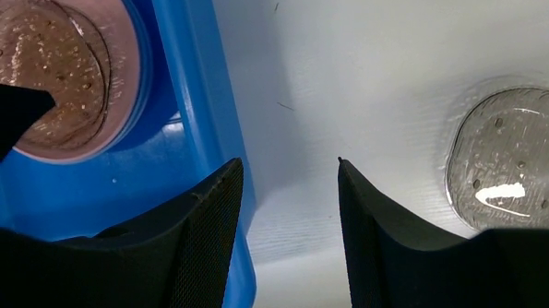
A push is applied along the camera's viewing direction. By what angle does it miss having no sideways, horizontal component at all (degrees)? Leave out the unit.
18

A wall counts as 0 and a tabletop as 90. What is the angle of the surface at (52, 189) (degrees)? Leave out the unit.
88

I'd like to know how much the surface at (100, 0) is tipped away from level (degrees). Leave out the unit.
20

